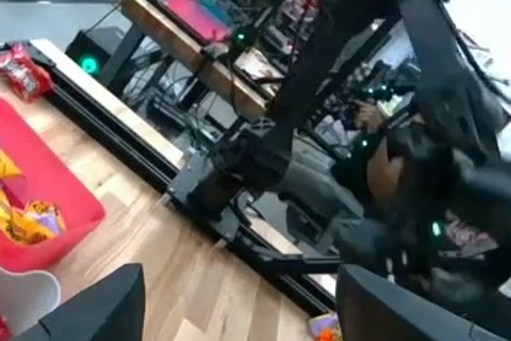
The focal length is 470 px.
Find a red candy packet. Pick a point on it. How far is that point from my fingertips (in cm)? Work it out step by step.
Where the fingertips would meet: pixel (246, 289), depth: about 11.0 cm
Red candy packet: pixel (28, 77), depth: about 65.7 cm
Forward = object depth - fingertip depth = 65.7 - 11.0 = 54.7 cm
Right of the fingertips: about -25.5 cm
Down from the fingertips: about -20.1 cm
Total distance = sqrt(forward^2 + right^2 + down^2) = sqrt(54.7^2 + (-25.5)^2 + (-20.1)^2) = 63.6 cm
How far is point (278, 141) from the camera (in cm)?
64.5
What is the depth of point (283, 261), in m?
0.72
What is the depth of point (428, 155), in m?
0.45
